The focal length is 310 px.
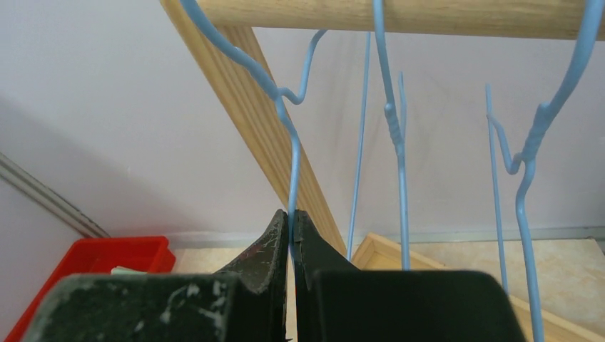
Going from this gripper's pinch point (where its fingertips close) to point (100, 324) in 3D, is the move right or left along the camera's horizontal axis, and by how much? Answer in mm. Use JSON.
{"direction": "left", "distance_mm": 16}

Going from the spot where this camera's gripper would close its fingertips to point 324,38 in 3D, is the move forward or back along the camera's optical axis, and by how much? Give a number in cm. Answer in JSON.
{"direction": "forward", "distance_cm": 25.3}

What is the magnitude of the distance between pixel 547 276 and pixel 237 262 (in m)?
0.657

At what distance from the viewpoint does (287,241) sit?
111 millimetres

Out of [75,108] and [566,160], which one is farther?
[75,108]

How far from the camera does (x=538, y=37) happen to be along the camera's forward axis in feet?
0.323

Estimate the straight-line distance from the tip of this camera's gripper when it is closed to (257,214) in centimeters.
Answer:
57.5

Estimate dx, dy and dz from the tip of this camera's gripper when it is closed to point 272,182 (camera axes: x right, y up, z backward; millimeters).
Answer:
(-26, 12, -162)

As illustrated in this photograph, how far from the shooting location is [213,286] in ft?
0.108

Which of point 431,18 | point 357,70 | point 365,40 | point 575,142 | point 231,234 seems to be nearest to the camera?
point 431,18

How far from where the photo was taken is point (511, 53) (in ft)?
1.264

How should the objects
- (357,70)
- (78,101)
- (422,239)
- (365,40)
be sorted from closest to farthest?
1. (365,40)
2. (357,70)
3. (78,101)
4. (422,239)

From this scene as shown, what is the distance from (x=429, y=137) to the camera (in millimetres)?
494

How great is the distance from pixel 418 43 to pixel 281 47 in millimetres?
179

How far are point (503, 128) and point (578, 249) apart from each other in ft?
0.986

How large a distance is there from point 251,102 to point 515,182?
0.509m

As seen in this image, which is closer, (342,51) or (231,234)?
(342,51)

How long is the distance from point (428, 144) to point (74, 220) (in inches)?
34.18

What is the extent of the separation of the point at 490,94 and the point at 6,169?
934 mm

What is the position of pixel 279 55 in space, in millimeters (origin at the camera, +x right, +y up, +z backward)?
(-32, 163, -426)

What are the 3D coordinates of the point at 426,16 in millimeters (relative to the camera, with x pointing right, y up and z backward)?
(44, 56, -109)

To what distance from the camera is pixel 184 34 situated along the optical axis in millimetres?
199

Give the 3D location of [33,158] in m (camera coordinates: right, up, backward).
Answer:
(-0.583, 0.032, -0.658)

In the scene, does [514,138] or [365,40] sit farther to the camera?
[514,138]

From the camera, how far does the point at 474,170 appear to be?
0.529 meters

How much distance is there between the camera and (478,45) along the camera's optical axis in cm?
38.3

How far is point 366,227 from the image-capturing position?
2.266 feet
